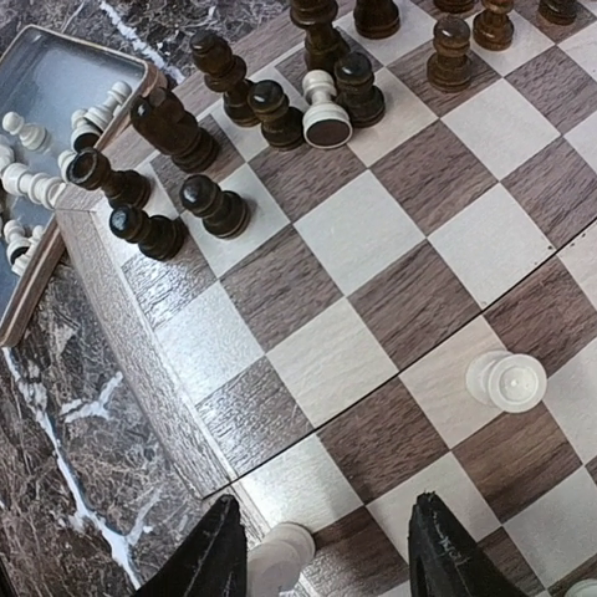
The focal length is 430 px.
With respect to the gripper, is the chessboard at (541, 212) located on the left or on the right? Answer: Right
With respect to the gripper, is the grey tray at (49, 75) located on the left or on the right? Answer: Left
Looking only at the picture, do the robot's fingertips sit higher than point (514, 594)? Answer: Yes
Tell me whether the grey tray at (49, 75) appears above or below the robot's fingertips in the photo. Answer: Above
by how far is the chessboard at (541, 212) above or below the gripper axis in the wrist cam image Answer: Up 60 mm
